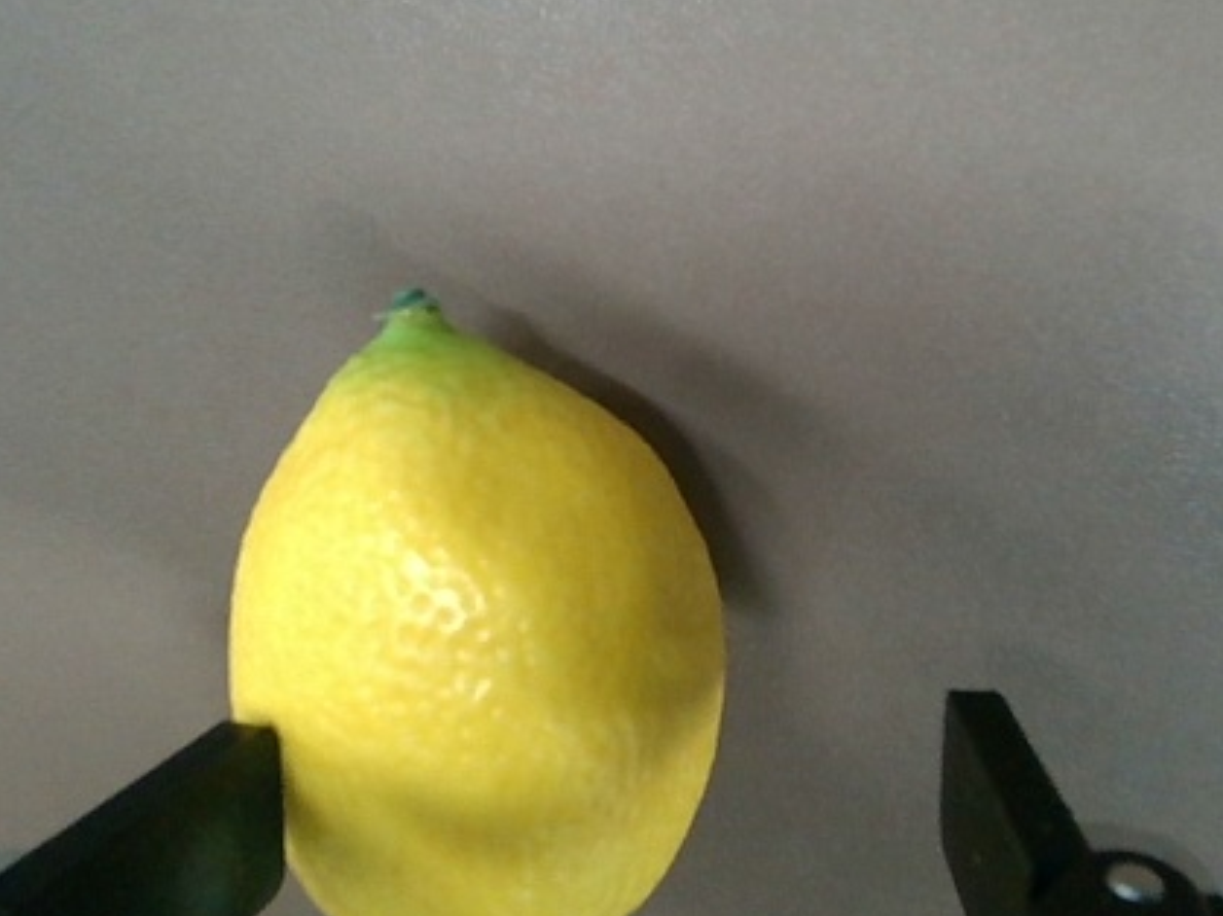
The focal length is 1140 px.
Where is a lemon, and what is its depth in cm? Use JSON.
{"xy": [477, 640], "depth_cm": 12.8}
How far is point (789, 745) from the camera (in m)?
0.184
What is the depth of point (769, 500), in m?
0.177
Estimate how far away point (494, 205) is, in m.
0.171
